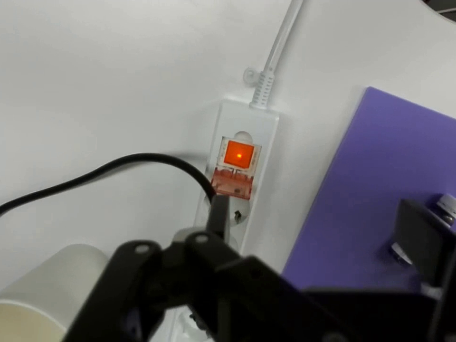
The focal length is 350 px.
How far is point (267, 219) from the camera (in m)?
0.35
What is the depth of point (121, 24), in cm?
29.1
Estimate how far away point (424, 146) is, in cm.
32.1
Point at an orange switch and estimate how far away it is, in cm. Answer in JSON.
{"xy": [239, 151], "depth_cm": 29.0}
